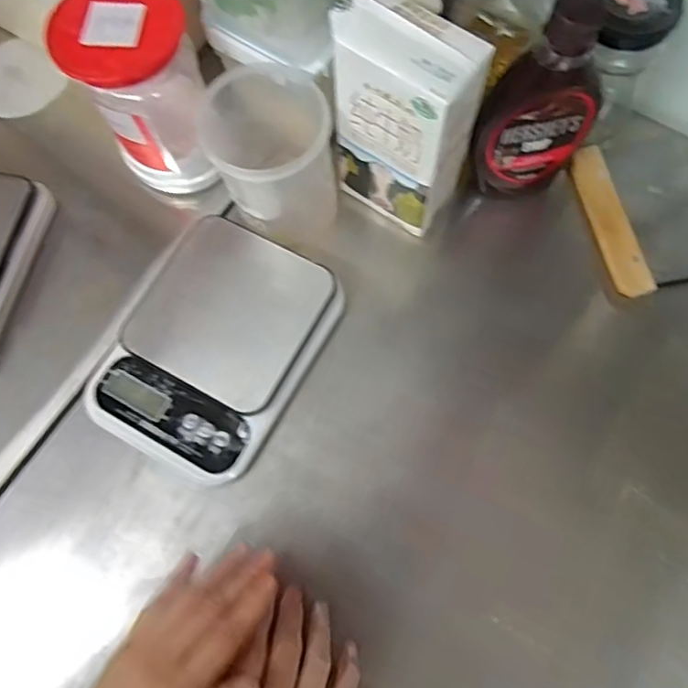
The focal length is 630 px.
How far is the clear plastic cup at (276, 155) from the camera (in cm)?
53.5
